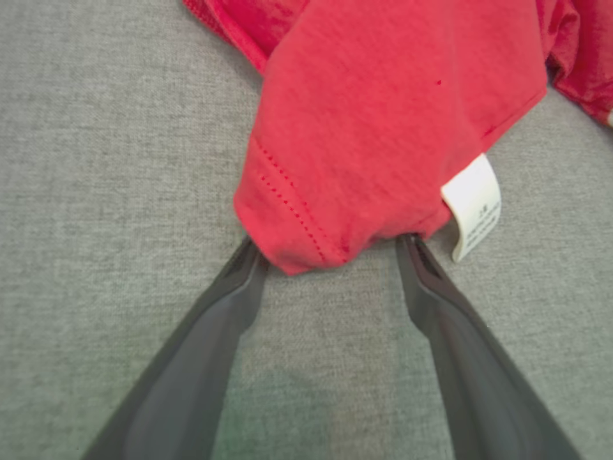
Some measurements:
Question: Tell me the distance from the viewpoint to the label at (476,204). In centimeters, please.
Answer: 9.9 cm

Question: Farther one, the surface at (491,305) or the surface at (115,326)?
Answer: the surface at (491,305)

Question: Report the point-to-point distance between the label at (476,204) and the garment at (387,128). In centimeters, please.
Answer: 4.0 cm

